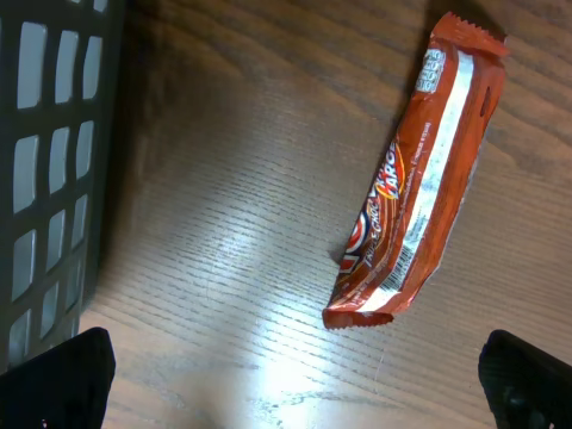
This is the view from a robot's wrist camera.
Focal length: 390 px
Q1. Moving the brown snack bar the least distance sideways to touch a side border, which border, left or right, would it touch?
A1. right

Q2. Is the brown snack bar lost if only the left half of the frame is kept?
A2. yes

